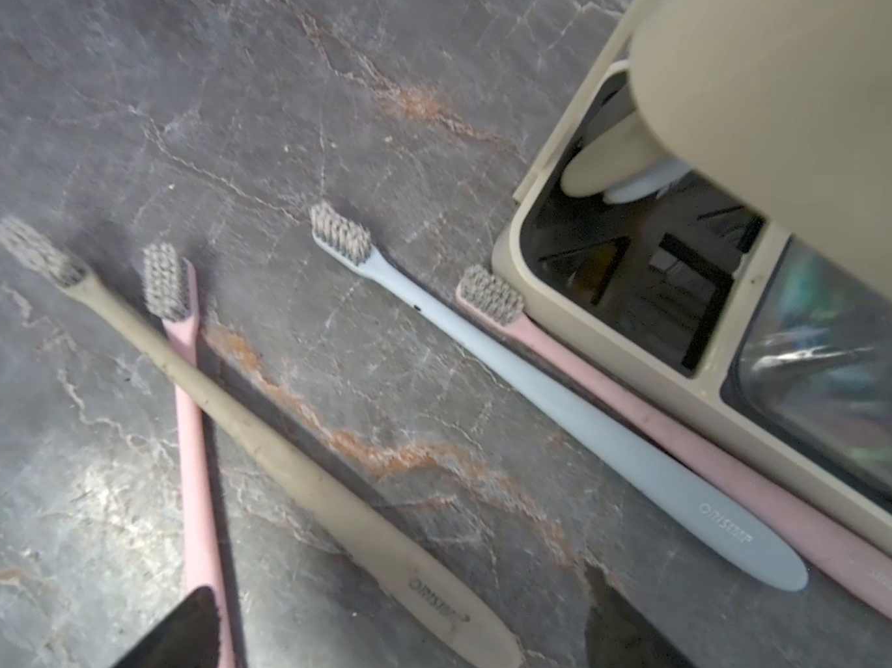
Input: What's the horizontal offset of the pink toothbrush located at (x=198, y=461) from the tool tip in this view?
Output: My estimate is 6.2 cm to the left.
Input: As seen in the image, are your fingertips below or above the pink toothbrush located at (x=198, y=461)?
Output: The fingertips appear below the pink toothbrush located at (x=198, y=461) in the image.
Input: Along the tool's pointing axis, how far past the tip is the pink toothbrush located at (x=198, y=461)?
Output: 4.4 cm from the fingertips.
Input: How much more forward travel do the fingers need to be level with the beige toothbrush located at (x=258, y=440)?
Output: 4.7 cm.
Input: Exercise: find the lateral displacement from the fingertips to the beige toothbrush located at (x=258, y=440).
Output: 4.4 cm to the left, roughly.
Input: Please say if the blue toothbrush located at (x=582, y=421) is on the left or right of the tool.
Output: Right for the blue toothbrush located at (x=582, y=421).
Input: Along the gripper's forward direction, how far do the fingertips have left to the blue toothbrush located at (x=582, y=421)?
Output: 5.3 cm.
